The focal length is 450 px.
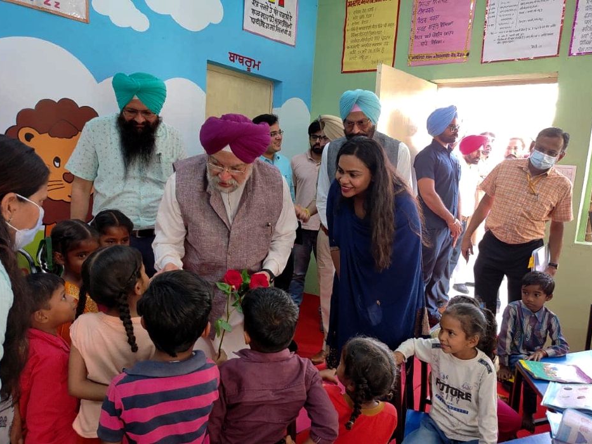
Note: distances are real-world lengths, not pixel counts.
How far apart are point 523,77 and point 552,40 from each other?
36 cm

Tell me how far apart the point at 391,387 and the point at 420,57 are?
12.6 ft

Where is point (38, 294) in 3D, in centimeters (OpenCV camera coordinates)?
(-89, 25, 156)

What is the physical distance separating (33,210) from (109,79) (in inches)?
94.3

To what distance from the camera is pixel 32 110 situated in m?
2.89

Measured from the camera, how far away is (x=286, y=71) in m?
4.79

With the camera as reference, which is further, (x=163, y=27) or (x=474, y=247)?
(x=474, y=247)

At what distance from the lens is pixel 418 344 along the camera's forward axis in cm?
203

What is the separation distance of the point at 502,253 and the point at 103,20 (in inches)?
129

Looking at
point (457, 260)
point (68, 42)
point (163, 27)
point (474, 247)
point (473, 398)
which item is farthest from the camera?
point (474, 247)

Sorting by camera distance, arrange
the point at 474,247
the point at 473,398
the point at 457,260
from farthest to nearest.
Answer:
1. the point at 474,247
2. the point at 457,260
3. the point at 473,398

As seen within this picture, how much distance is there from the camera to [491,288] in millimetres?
3348

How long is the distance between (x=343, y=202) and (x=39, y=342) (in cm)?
137

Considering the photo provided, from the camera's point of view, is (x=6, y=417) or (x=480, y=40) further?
(x=480, y=40)

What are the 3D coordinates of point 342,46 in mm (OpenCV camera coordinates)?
(512, -1938, 4974)

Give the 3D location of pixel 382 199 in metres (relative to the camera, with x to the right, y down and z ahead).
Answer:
(0.39, -0.10, 2.02)

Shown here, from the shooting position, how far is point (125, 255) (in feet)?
5.06

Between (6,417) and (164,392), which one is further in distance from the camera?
(6,417)

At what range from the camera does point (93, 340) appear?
143 cm

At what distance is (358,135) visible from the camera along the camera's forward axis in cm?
289

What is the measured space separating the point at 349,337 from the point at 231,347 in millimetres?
570

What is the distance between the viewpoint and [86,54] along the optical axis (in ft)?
10.2

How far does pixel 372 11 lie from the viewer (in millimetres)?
4774
